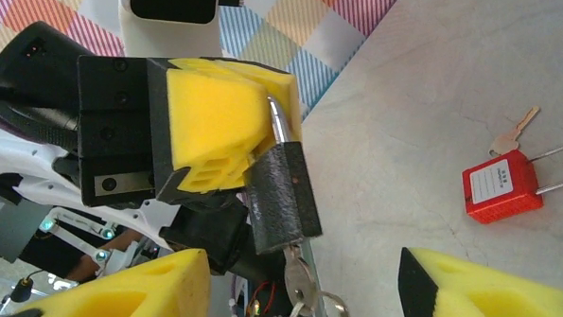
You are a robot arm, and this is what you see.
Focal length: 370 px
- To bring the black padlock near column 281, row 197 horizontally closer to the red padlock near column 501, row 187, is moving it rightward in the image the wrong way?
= no
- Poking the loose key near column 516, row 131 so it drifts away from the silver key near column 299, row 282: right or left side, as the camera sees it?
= left
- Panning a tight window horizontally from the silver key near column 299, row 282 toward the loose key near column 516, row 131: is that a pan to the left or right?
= right
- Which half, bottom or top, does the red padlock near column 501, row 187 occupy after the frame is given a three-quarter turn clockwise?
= top
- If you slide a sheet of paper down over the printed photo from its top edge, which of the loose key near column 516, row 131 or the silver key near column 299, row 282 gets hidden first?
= the loose key
